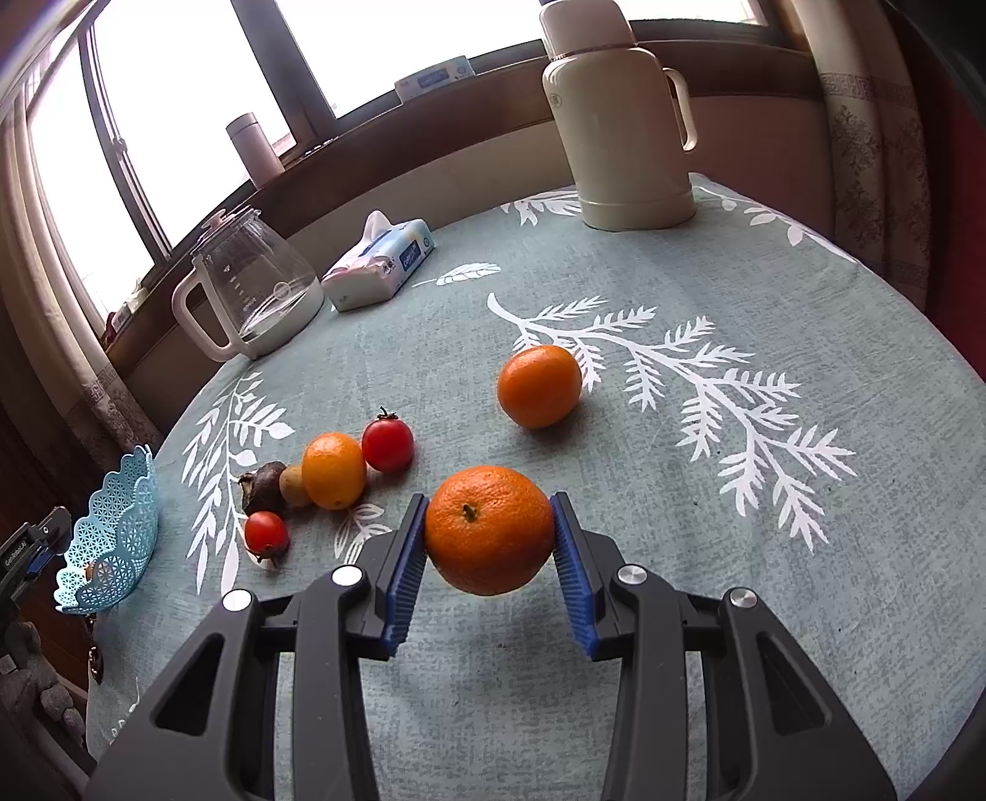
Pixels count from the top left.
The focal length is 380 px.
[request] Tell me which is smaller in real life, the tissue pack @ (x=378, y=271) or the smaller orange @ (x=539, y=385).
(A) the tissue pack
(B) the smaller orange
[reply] (B)
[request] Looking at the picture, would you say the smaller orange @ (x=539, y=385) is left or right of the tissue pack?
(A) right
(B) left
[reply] (A)
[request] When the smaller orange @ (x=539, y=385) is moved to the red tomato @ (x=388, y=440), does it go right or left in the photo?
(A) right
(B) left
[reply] (B)
